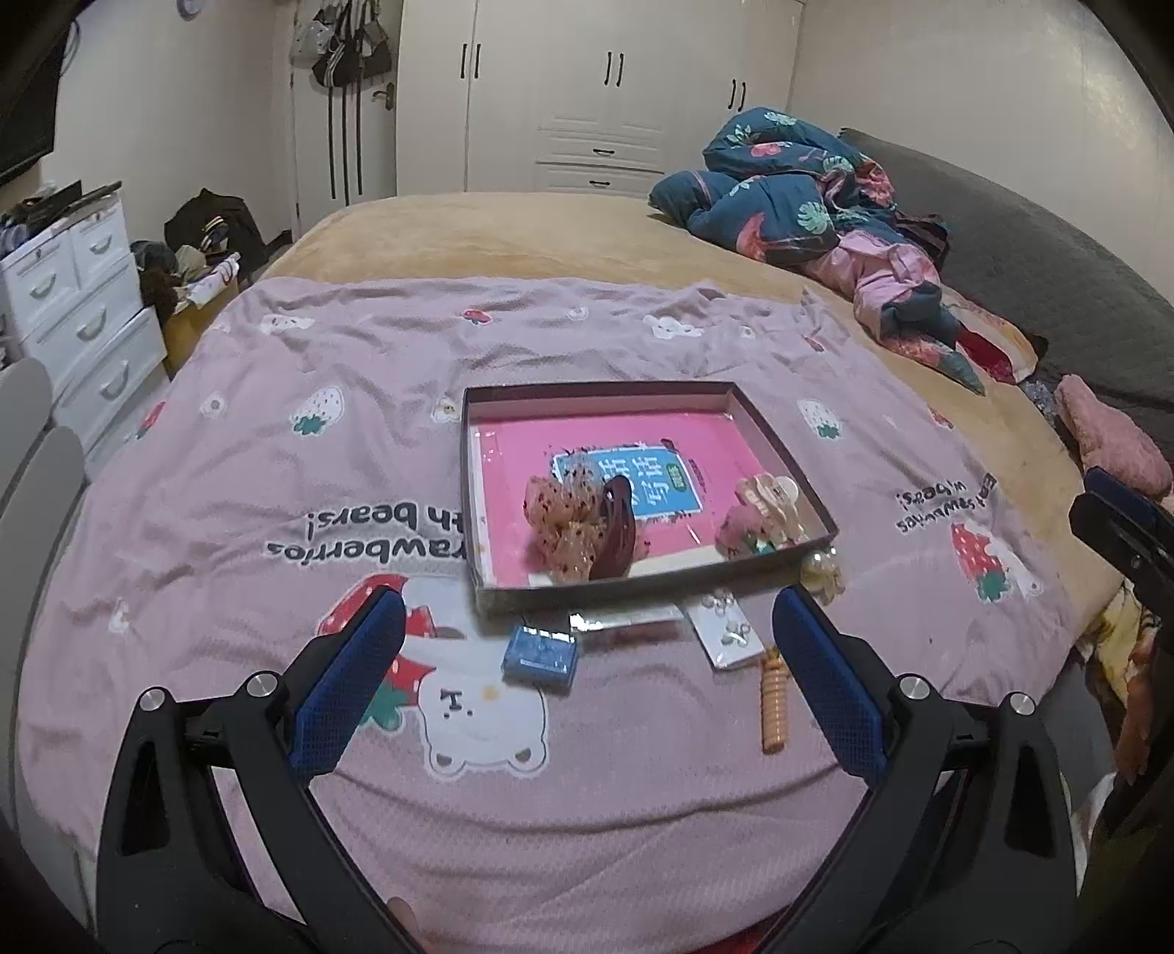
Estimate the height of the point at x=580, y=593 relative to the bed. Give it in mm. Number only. 18
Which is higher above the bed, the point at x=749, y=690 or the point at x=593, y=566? point at x=593, y=566
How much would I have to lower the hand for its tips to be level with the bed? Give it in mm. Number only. 167
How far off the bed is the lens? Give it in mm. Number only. 283
